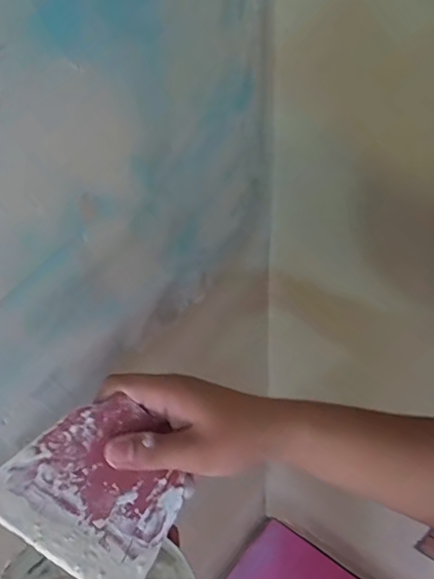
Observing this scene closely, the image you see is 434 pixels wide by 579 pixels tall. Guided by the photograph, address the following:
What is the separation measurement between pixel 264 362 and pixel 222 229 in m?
0.276

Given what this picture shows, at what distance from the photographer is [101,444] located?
1.126ft

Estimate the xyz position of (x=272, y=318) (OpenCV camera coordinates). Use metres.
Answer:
(0.084, 0.044, 0.799)

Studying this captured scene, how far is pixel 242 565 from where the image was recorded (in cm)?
134.8

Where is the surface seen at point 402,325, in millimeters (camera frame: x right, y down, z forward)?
(242, 47, 698)

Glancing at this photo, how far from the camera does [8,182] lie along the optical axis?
35.7cm

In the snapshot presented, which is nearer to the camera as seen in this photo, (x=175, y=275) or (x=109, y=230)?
(x=109, y=230)

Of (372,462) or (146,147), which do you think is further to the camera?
(146,147)

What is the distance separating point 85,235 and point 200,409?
0.177 metres

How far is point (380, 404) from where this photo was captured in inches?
30.59

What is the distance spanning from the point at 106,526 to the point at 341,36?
0.623m

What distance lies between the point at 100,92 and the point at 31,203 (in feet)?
0.308

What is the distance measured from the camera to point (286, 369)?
82.3cm

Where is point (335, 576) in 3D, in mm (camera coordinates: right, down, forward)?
(307, 744, 1345)

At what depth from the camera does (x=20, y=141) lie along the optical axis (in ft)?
1.149

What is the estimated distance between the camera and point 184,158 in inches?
19.58

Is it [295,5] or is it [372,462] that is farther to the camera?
[295,5]

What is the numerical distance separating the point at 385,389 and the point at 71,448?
1.784 feet

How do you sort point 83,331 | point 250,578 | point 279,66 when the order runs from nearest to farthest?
point 83,331, point 279,66, point 250,578

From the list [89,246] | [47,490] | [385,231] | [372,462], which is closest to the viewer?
[47,490]

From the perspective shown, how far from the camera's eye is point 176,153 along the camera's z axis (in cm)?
48.5

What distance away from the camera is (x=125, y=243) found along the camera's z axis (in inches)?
18.95

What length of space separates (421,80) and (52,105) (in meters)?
0.465
